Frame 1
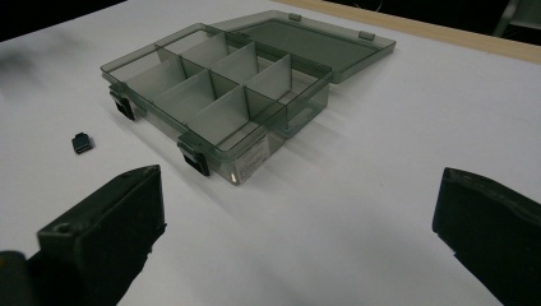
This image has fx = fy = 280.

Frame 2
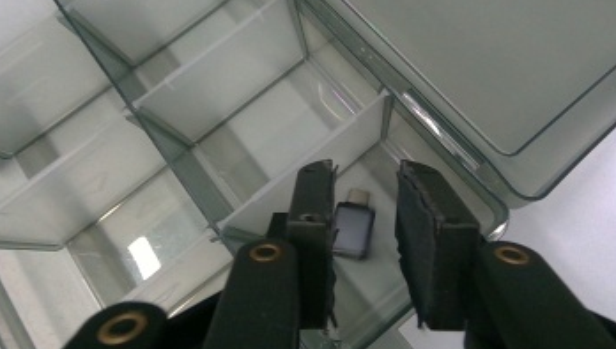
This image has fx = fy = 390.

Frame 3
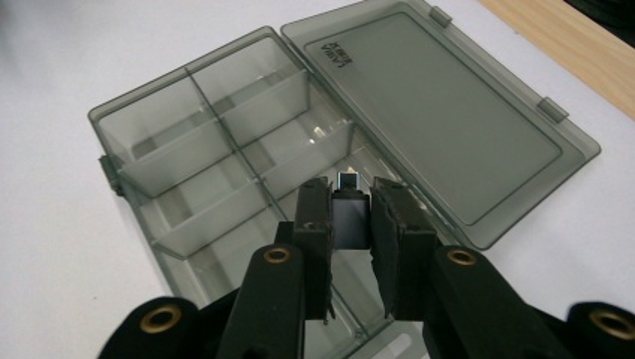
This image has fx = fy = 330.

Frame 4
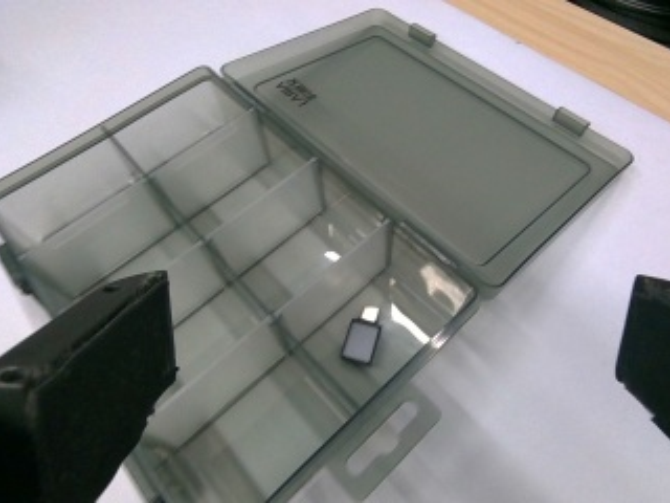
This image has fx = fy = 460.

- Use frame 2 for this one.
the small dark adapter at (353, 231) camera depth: 13.3 cm.
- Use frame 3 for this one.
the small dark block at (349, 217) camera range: 9.0 cm.
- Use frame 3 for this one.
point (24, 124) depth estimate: 24.3 cm.
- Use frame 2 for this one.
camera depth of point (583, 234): 13.3 cm.
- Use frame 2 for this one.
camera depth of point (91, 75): 16.0 cm.
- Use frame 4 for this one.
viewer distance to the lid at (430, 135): 26.5 cm.
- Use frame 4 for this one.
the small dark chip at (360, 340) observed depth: 20.4 cm.
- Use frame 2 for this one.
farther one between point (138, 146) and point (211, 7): Point (211, 7).
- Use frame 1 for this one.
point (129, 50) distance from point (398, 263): 42.6 cm.
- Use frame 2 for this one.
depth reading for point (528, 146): 13.7 cm.
